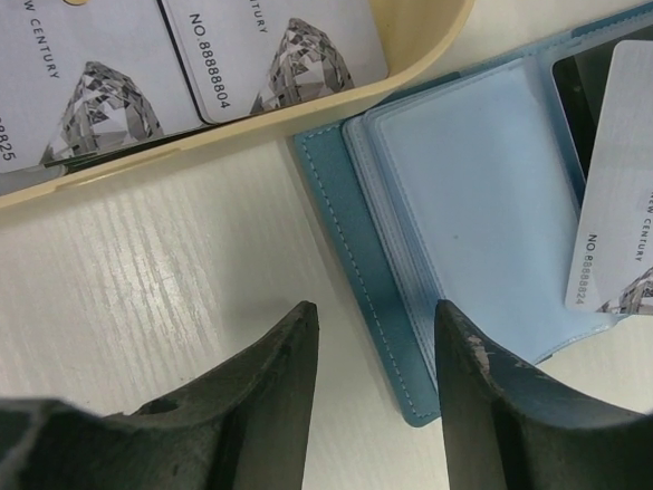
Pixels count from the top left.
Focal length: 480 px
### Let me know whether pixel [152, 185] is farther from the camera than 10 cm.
yes

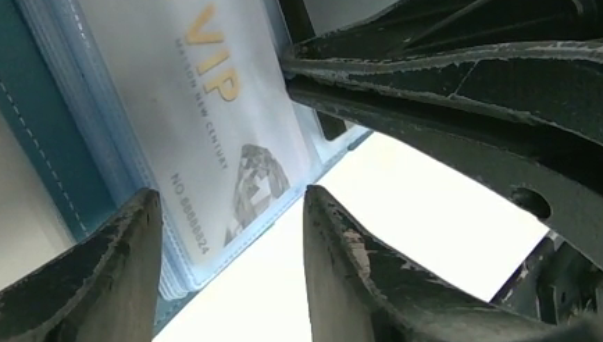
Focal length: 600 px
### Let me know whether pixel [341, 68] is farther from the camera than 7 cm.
yes

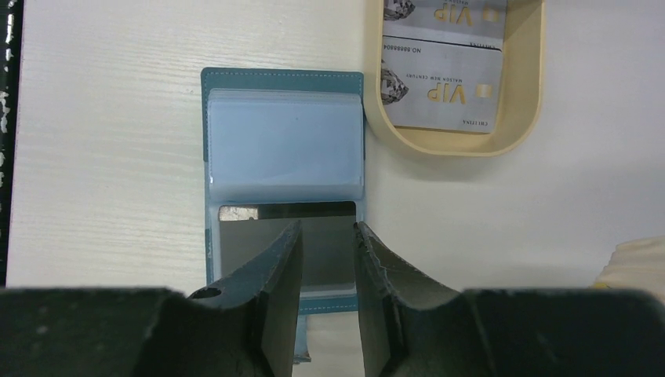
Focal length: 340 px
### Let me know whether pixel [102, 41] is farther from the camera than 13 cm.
yes

